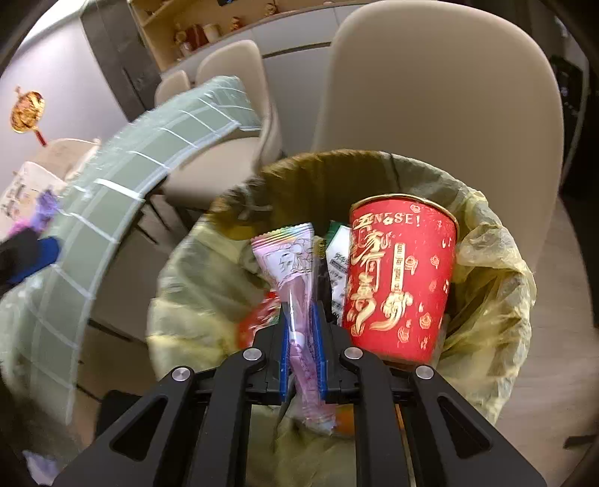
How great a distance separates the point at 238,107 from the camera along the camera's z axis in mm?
362

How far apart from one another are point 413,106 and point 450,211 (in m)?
0.235

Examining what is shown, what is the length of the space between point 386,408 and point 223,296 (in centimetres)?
13.2

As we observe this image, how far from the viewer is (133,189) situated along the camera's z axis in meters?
0.161

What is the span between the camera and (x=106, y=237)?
137 mm

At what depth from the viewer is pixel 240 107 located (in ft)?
1.211

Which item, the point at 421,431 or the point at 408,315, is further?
the point at 408,315

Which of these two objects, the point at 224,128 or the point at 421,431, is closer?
the point at 421,431

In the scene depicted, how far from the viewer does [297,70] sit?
0.856 meters

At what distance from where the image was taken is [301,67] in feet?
2.744

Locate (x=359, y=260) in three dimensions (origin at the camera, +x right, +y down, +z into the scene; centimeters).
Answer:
(3.1, 0.4, 11.5)

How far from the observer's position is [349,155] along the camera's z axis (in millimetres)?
162

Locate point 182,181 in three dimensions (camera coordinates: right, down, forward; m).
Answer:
(-0.487, -0.297, 0.842)

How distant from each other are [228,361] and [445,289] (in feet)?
0.348

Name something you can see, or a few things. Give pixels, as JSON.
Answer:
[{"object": "bin", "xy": [498, 285]}]

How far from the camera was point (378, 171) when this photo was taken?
15.9 centimetres

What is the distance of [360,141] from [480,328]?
13.26 inches

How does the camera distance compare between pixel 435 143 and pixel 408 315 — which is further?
pixel 435 143
